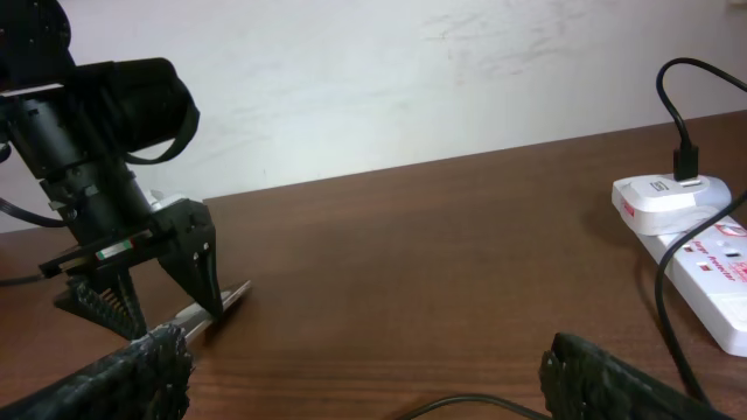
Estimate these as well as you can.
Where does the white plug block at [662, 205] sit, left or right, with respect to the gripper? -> Right
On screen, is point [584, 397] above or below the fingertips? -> Below
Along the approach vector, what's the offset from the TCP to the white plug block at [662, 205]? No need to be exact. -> 8 in
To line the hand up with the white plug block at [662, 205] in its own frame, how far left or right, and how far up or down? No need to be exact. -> 9 in to the right and 2 in down
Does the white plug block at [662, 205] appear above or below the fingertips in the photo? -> Above
